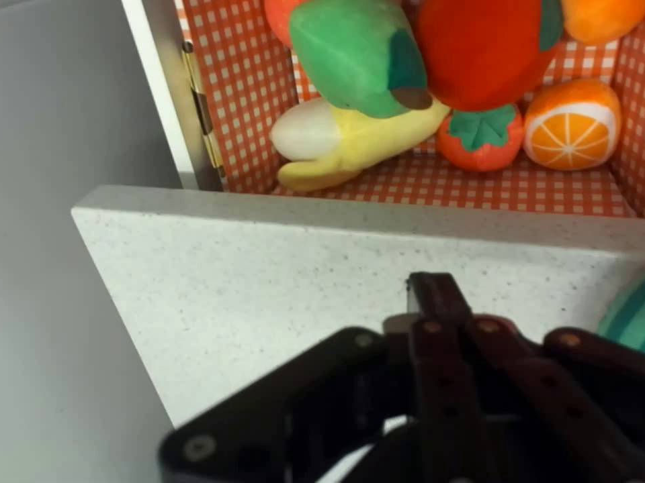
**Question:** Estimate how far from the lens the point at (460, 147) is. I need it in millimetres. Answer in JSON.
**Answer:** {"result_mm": 309}

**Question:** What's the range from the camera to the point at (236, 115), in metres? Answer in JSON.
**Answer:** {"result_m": 0.320}

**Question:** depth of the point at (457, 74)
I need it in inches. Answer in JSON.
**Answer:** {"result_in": 10.1}

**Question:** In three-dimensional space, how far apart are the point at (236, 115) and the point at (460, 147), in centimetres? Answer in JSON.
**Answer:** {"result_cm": 14.5}

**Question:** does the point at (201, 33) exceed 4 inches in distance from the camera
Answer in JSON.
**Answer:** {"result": true}

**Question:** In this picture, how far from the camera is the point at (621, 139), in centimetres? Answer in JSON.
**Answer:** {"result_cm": 29.6}

